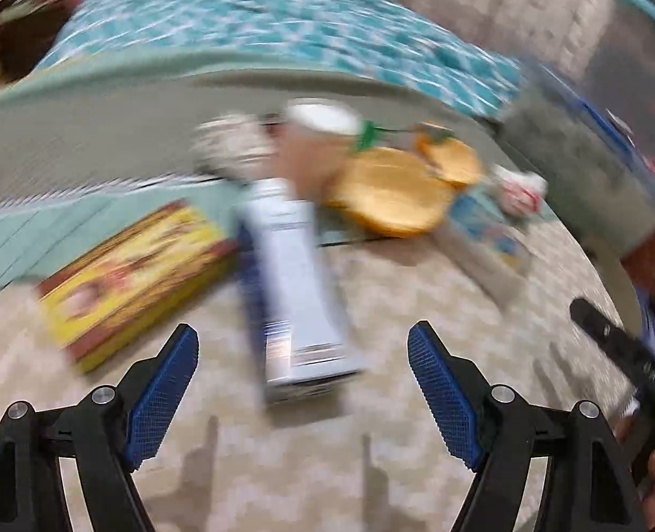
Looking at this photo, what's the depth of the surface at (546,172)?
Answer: 22.7 inches
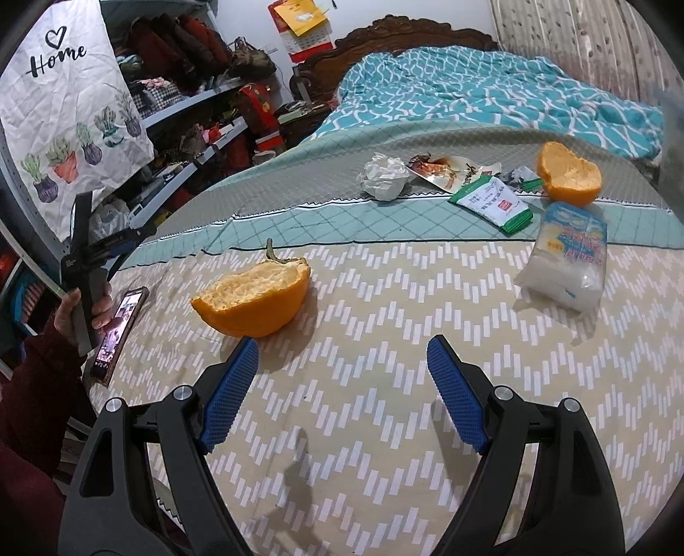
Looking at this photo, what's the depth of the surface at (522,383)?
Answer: 4.8 inches
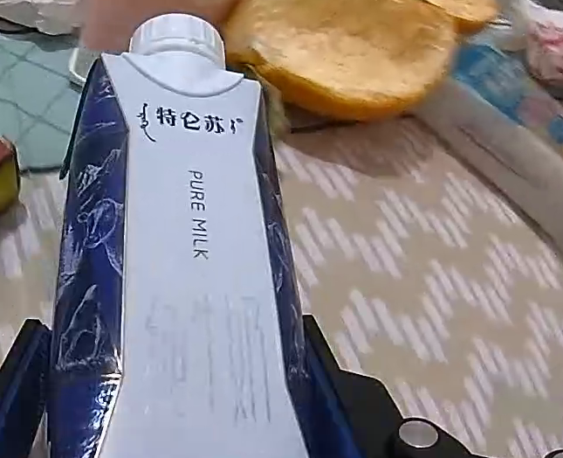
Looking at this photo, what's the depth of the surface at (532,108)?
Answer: 9.2 inches
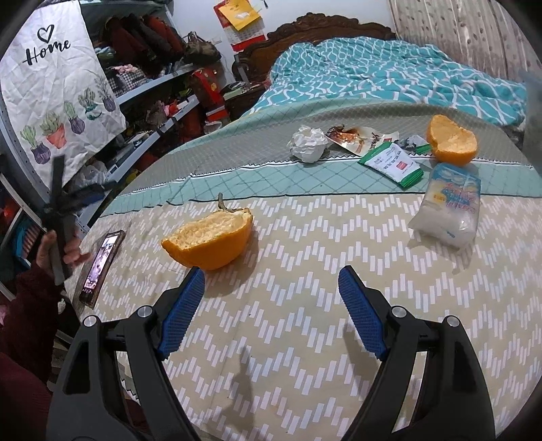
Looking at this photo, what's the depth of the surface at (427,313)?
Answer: 4.6 inches
